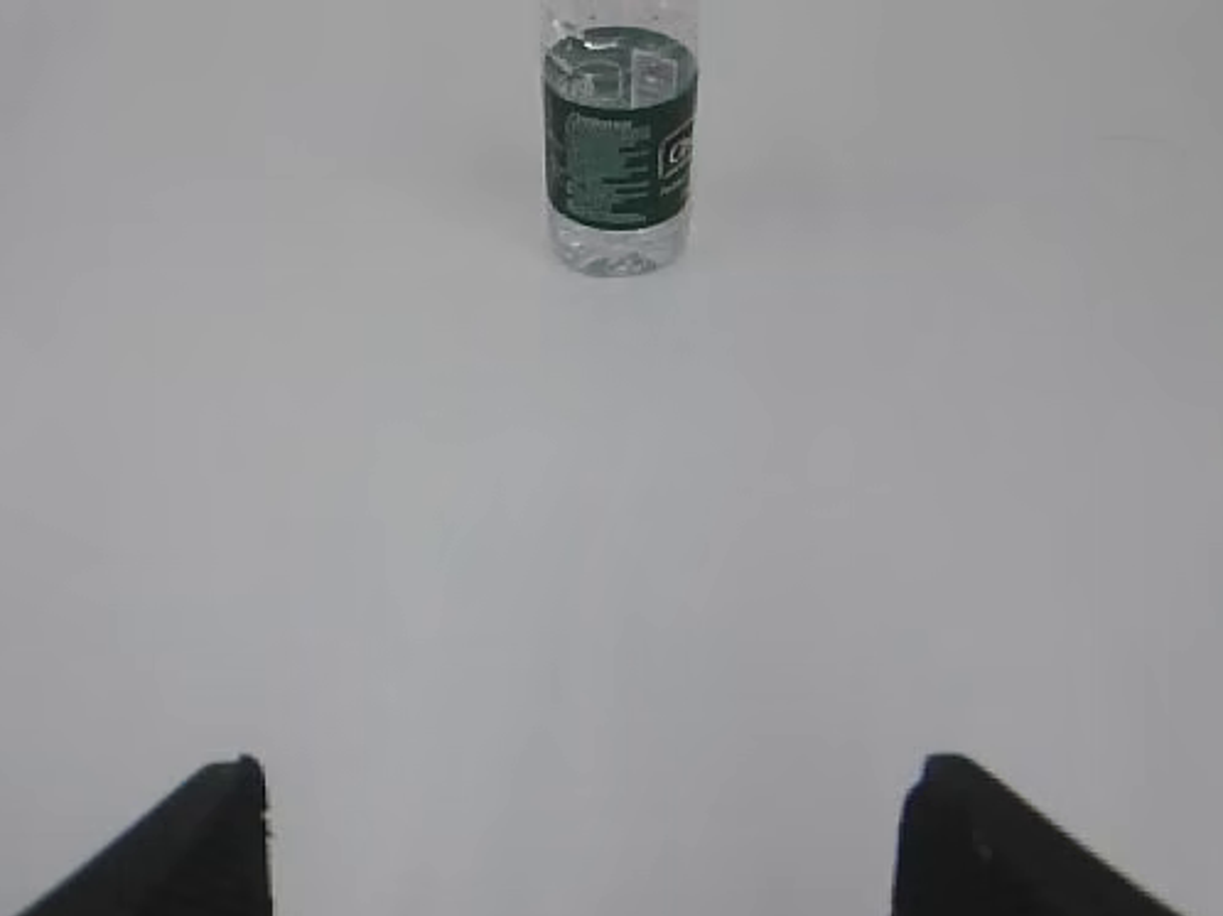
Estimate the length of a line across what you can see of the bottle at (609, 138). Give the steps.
Real size: about 5.8 cm
Opposite edges: (543, 138), (693, 138)
Apparent size = 693 - 543 = 150 px
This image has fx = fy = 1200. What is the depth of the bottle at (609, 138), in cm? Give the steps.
Depth = focal length * real size / apparent size = 1200 * 5.8 / 150 = 46.4 cm
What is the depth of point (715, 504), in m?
0.432
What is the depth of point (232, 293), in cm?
50.3
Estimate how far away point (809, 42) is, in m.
0.614
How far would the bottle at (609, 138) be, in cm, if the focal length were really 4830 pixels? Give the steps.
Depth = focal length * real size / apparent size = 4830 * 5.8 / 150 = 186.8 cm
